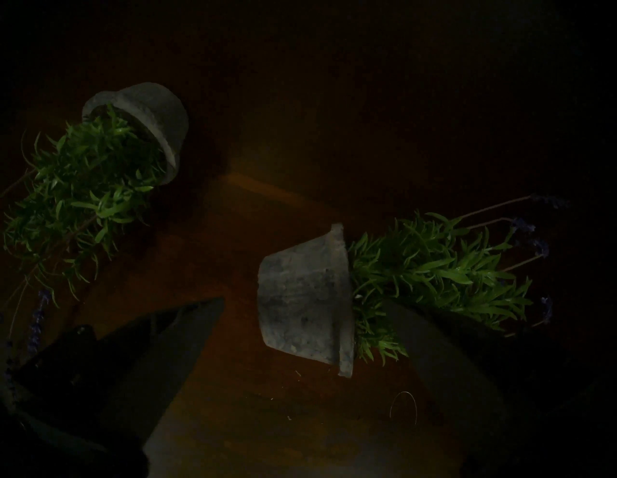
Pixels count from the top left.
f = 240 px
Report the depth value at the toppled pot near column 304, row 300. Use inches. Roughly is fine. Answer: Its depth is about 5 inches.
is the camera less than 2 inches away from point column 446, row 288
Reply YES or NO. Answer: NO
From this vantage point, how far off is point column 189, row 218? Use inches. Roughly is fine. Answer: Around 9 inches.
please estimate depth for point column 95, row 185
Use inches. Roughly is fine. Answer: Close to 5 inches.
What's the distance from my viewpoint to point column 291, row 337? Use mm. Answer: About 130 millimeters.
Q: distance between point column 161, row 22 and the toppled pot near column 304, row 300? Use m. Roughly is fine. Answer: Estimated: 0.24 meters.
